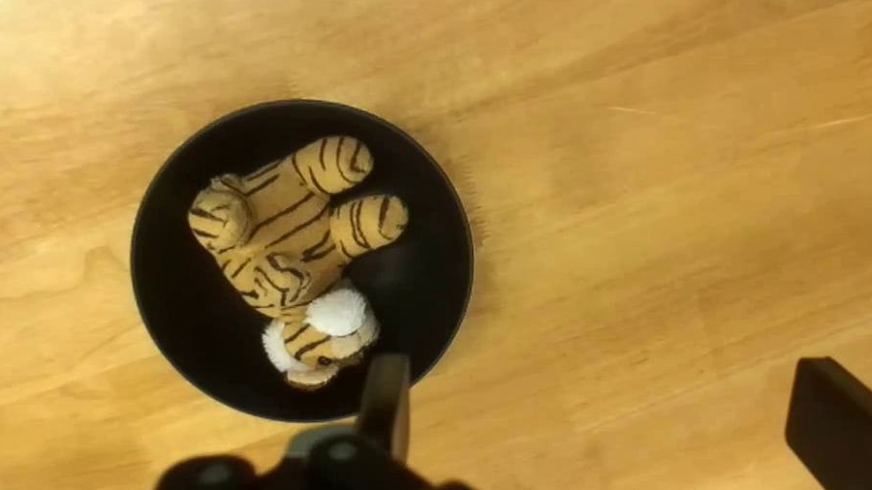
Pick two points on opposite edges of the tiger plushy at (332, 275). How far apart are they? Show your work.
Actual size ≈ 11.1 cm
Edges: (265, 166), (373, 341)
Size in the image = √((373 - 265)² + (341 - 166)²) = 206 px
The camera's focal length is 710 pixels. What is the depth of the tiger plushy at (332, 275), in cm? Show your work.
Depth = focal length · actual size / size in the image = 710 · 11.1 / 206 = 38.3 cm
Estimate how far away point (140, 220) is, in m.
0.343
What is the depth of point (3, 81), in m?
0.375
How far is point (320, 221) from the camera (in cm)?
39.0
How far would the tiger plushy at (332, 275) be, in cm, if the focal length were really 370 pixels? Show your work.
Depth = focal length · actual size / size in the image = 370 · 11.1 / 206 = 19.9 cm
